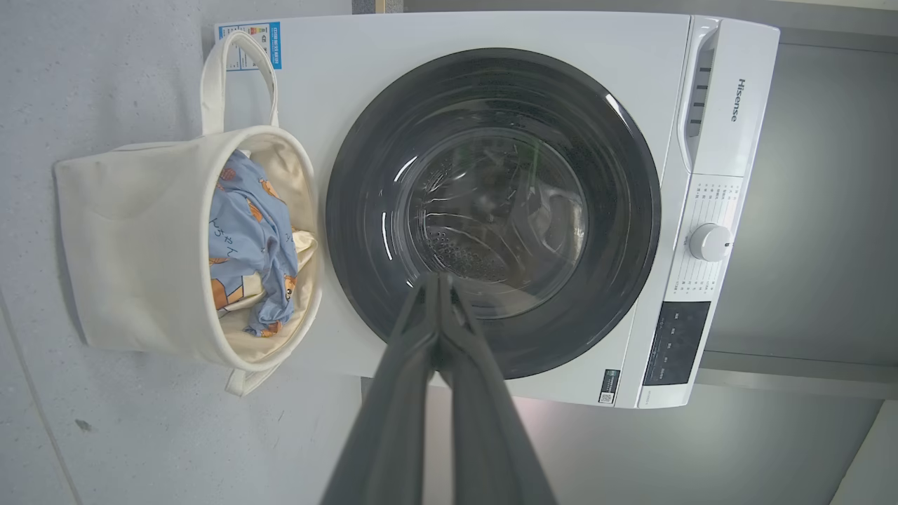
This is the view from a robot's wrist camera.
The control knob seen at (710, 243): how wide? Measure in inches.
~2.3 in

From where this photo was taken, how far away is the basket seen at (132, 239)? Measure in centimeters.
~33.0 cm

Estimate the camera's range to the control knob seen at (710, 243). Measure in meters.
~0.506 m

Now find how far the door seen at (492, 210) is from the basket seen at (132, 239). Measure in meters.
~0.450 m

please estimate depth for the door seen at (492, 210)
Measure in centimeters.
~56.4 cm

